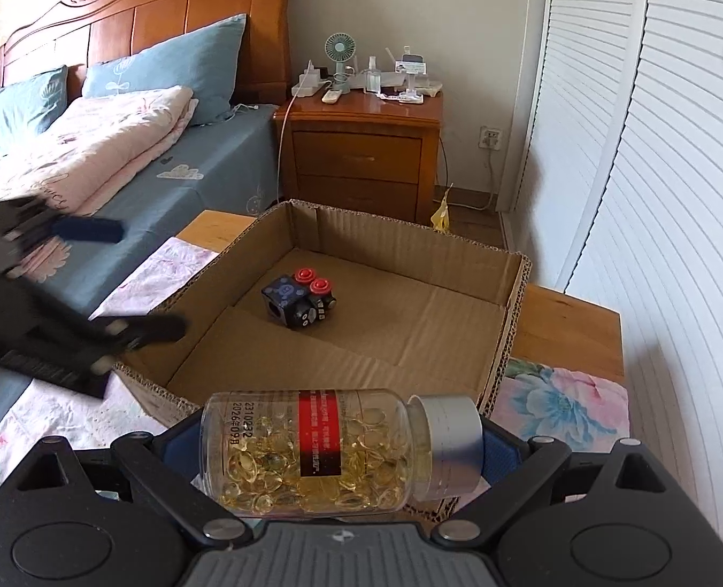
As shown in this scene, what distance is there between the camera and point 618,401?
0.29 m

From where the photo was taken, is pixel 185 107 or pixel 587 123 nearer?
pixel 587 123

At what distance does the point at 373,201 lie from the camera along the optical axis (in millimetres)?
1204

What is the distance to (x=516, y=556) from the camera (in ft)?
0.15

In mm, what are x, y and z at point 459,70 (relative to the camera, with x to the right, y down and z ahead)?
(348, -787, 1211)

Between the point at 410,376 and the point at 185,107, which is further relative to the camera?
the point at 185,107

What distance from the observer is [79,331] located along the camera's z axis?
13.7 centimetres

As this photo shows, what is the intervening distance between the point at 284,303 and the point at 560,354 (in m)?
0.26

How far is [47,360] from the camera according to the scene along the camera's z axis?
4.60 inches

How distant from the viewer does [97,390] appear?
12.9 centimetres

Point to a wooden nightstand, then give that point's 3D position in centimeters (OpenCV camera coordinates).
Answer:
(366, 142), at (1.7, -42.5, 106.6)

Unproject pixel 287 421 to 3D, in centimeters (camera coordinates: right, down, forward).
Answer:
(-2.1, 3.6, 10.6)

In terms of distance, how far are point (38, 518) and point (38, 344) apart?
10.9 cm

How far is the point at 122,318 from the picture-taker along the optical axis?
0.529 ft

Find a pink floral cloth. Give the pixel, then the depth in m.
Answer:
(560, 399), 0.300 m

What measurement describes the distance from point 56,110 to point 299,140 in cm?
114.9

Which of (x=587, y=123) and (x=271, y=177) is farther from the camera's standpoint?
(x=271, y=177)

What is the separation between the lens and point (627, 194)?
51.0 cm

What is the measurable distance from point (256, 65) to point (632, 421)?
1.34m

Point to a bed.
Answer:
(116,132)
